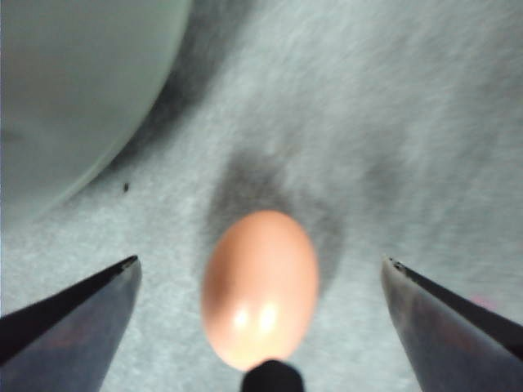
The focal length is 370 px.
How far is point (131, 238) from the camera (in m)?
0.169
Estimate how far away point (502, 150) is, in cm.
14.8
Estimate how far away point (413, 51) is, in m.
0.152
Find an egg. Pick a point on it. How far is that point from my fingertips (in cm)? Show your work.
Where the fingertips would meet: at (267, 265), depth ≈ 13.4 cm
Egg: at (260, 279), depth ≈ 12.5 cm
Ahead = object depth − fingertip depth = 12.5 − 13.4 = -0.9 cm
Right of the fingertips ≈ -0.3 cm
Down from the fingertips ≈ 0.3 cm
Distance = √(ahead² + right² + down²) = √((-0.9)² + (-0.3)² + 0.3²) = 1.0 cm
